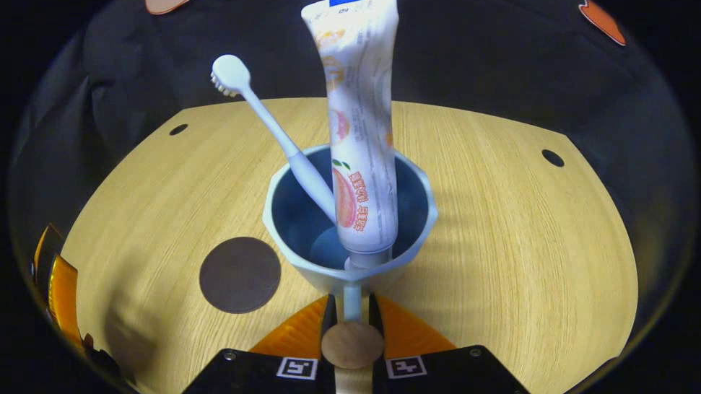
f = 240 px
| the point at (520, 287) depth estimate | 16 cm. |
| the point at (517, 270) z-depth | 17 cm. |
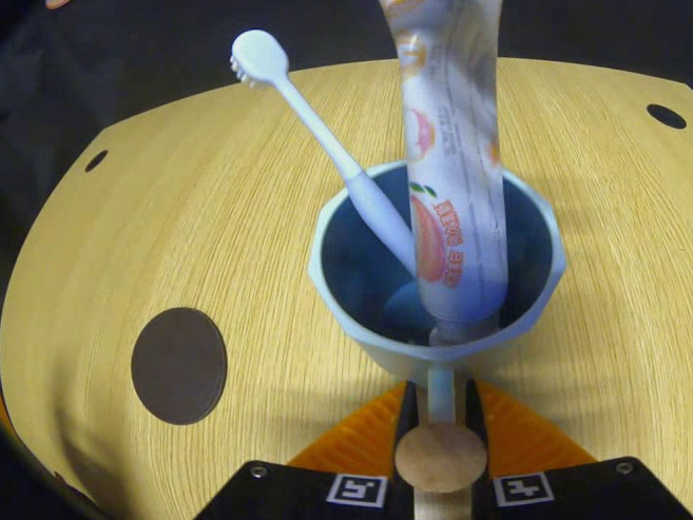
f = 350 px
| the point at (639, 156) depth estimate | 22 cm. |
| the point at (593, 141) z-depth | 24 cm. |
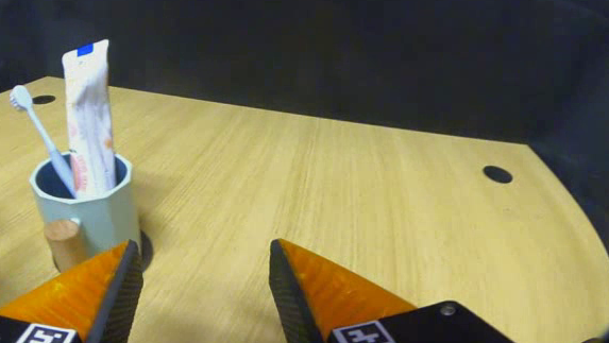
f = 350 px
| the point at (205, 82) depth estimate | 55 cm. |
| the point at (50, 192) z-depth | 21 cm. |
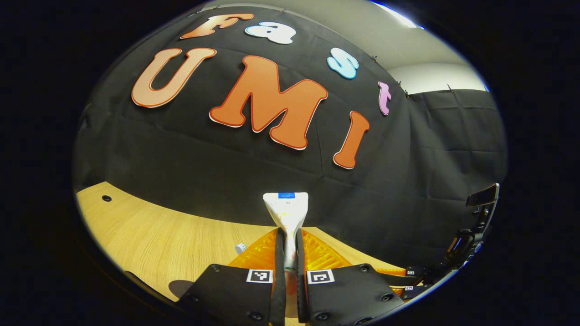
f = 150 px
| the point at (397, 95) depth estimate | 79 cm. |
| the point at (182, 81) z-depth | 31 cm. |
